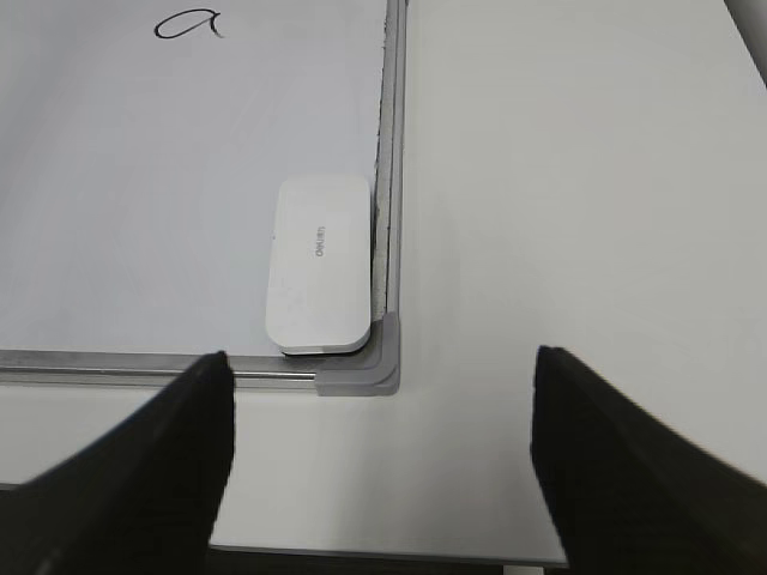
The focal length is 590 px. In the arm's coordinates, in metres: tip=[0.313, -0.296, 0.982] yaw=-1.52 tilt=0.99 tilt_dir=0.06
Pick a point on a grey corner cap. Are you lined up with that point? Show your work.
Grey corner cap: pixel (368, 371)
Spot straight below the gripper: (380, 538)
Offset right in the picture ~ -0.007 m
Offset up in the picture ~ 0.086 m
Picture right, in the arm's axes = (cos(yaw), sin(yaw)) = (cos(-1.52), sin(-1.52)) = (0.051, -0.999)
Picture up, in the arm's axes = (-sin(yaw), cos(yaw)) = (0.999, 0.051)
Move = offset right * picture right + offset up * picture up = -0.007 * (0.051, -0.999) + 0.086 * (0.999, 0.051) = (0.086, 0.011) m
New position = tip + move = (0.313, -0.296) + (0.086, 0.011) = (0.399, -0.285) m
Distance to move = sqrt(0.086**2 + 0.011**2) = 0.087 m
Lined up (within 0.02 m)? 0.087 >= 0.02, so no
